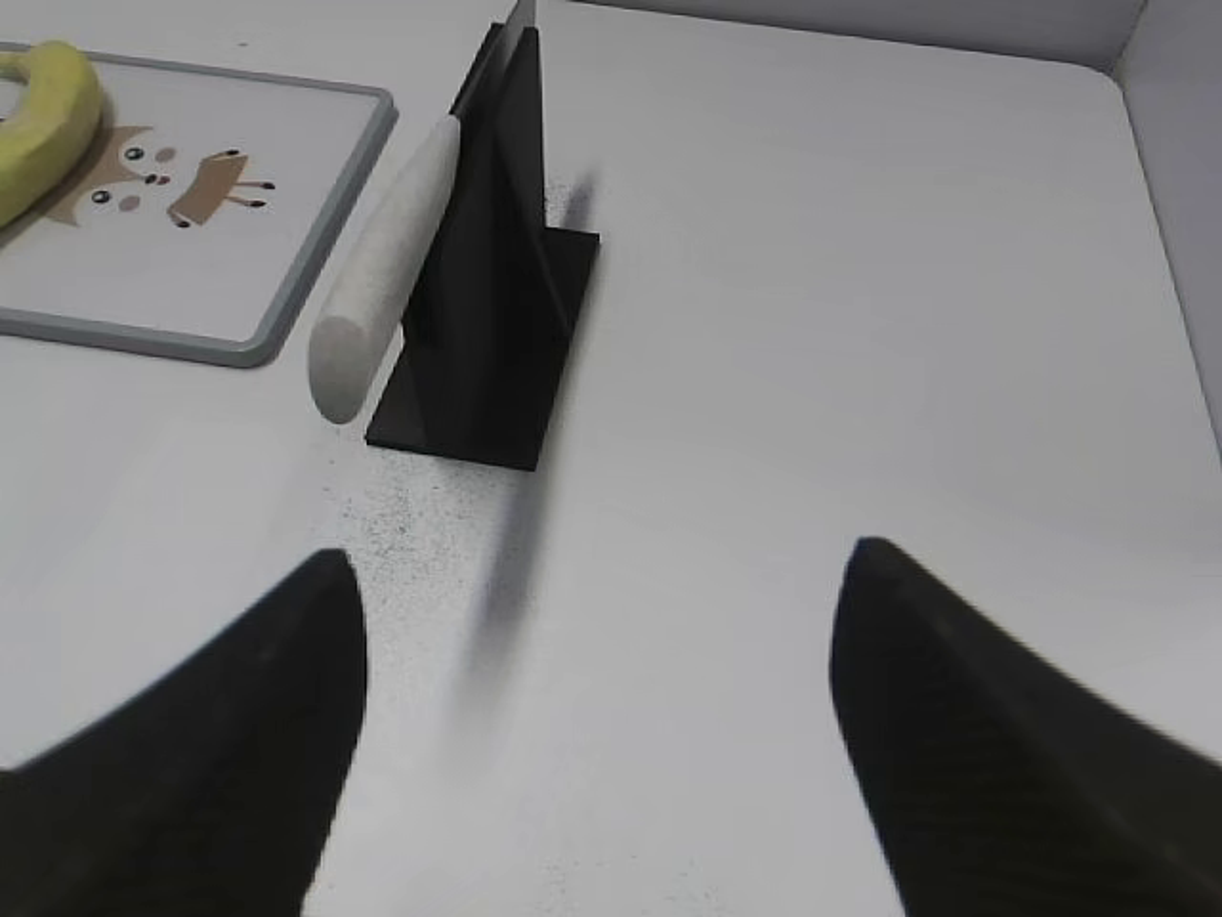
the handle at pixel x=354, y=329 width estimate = 2.3 centimetres.
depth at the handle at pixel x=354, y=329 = 26.3 centimetres.
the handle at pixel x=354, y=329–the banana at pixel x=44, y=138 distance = 34.7 centimetres.
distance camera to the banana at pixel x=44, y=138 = 49.6 centimetres.
